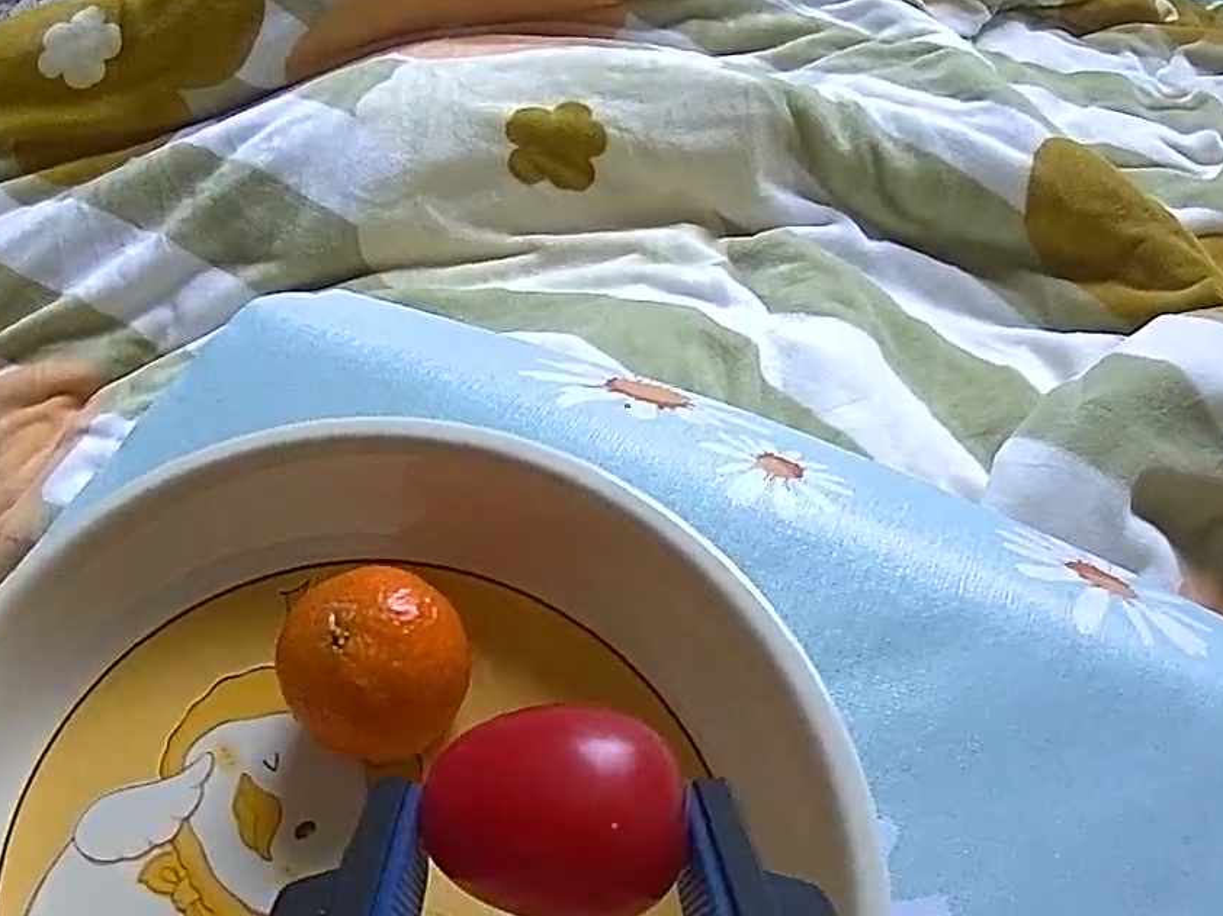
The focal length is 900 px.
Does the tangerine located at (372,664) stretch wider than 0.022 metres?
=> yes
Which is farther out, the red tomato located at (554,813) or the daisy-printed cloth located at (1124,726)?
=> the daisy-printed cloth
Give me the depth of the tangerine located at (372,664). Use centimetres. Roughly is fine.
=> 15 centimetres
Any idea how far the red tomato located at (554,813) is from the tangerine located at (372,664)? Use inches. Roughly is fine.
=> 2 inches
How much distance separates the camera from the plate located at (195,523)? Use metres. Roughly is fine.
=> 0.19 metres
